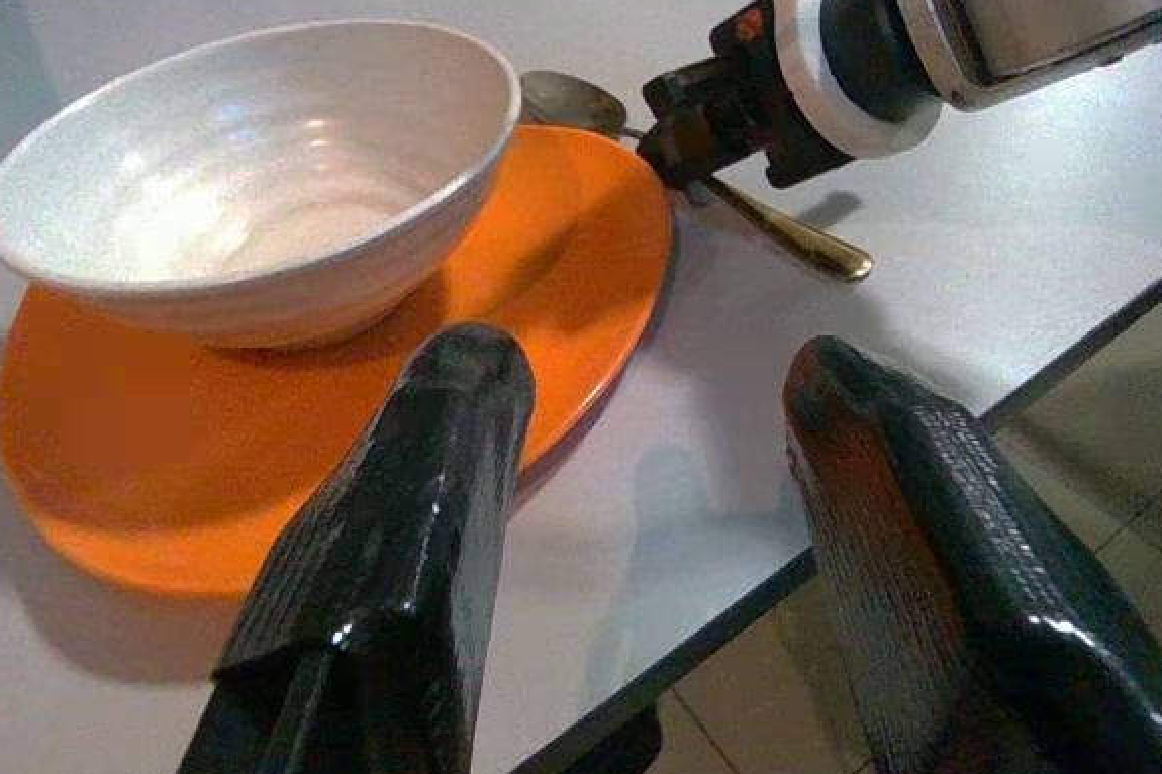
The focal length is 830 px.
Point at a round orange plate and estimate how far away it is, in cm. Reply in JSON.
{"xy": [174, 443], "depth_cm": 21.6}
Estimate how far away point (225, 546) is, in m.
0.192
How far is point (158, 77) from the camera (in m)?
0.264
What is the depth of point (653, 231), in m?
0.268
